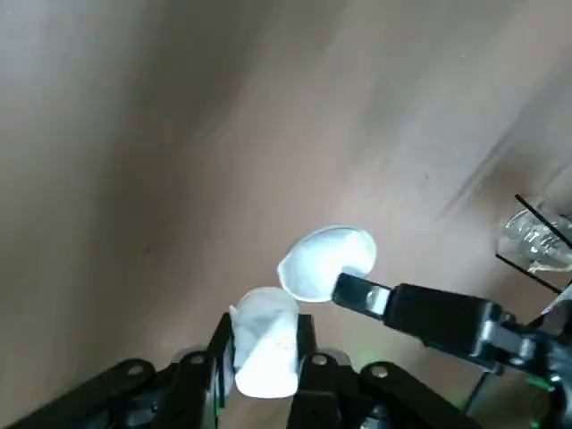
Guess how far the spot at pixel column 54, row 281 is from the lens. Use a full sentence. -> The photo places the spot at pixel column 54, row 281 at a depth of 41.0 centimeters.
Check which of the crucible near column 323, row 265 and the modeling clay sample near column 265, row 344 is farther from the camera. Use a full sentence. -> Of the two, the crucible near column 323, row 265 and the modeling clay sample near column 265, row 344, the farther is the crucible.
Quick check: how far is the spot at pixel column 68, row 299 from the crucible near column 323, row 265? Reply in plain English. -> Straight-line distance, the spot at pixel column 68, row 299 to the crucible near column 323, row 265: 34.6 centimeters.
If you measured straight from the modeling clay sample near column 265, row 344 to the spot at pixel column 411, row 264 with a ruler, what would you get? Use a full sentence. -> Between the modeling clay sample near column 265, row 344 and the spot at pixel column 411, row 264, the distance is 41.6 centimeters.
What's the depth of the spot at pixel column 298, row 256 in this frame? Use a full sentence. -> Judging by eye, the spot at pixel column 298, row 256 is 28.3 centimeters from the camera.
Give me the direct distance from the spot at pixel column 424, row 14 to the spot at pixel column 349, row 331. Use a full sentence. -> distance from the spot at pixel column 424, row 14 to the spot at pixel column 349, row 331 is roughly 45.1 centimeters
